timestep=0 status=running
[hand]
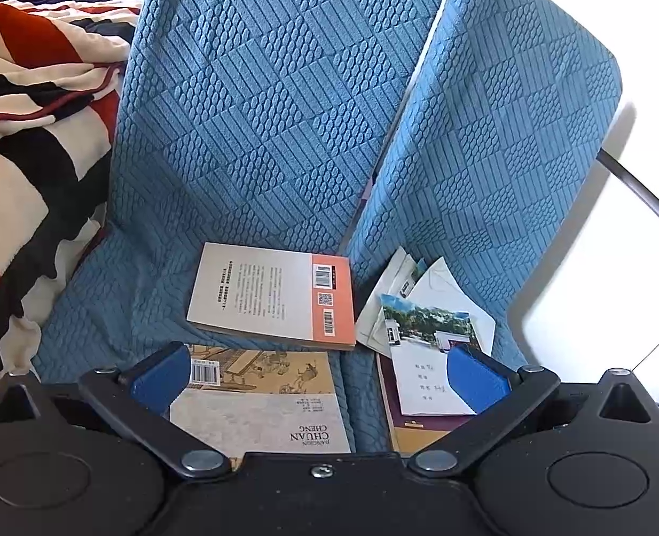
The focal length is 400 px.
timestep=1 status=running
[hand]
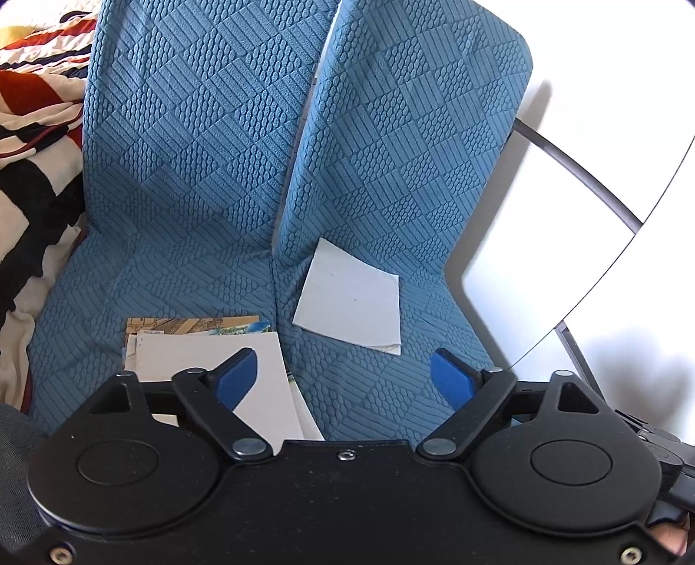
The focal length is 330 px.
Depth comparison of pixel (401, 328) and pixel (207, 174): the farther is pixel (401, 328).
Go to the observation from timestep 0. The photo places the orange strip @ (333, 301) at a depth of 53.6 cm.
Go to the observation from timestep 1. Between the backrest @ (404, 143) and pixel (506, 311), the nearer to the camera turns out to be the backrest @ (404, 143).
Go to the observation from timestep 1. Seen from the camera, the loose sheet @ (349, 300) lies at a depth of 53.8 cm.
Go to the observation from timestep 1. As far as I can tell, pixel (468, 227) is 73.7 cm from the camera.
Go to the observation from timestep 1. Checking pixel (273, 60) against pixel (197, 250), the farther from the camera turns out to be pixel (197, 250).
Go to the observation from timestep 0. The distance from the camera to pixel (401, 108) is 47.6 cm.
